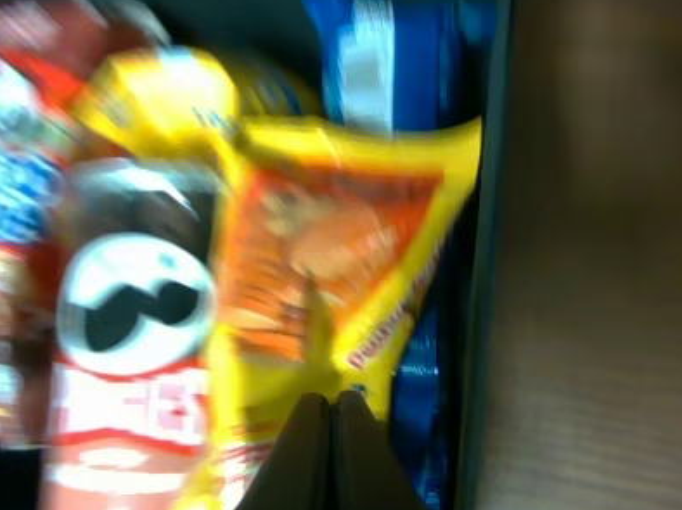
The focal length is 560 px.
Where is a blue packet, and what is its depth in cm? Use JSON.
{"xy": [388, 38], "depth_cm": 15.9}
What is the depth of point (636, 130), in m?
0.183
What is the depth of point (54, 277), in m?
0.173
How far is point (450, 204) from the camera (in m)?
0.123
